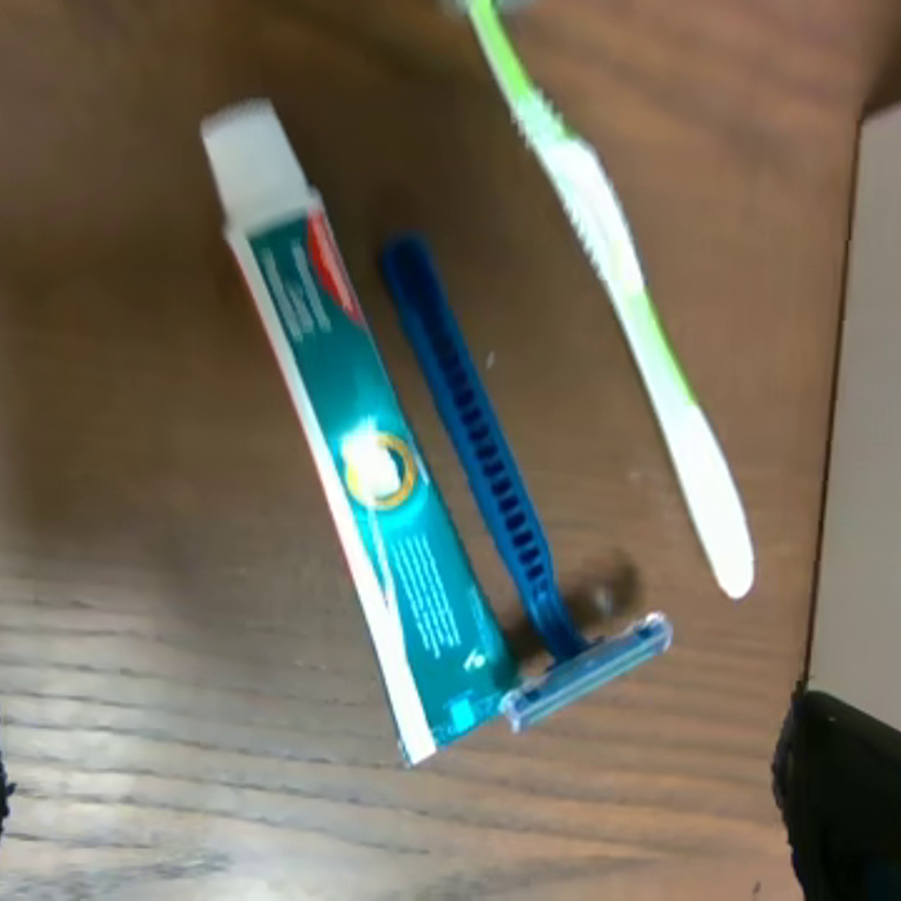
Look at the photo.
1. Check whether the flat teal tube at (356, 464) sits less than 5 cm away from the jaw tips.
No
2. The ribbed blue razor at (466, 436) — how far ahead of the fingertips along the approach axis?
97 mm
